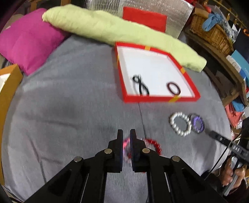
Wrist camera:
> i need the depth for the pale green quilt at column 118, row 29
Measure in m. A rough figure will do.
0.29 m
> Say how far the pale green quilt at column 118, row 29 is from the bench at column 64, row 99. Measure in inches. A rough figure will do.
12 in
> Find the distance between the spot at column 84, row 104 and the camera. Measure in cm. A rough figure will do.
18 cm
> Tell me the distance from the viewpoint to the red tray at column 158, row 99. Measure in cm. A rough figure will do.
22 cm
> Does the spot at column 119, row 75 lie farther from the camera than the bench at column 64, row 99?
yes
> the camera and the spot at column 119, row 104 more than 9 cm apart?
yes
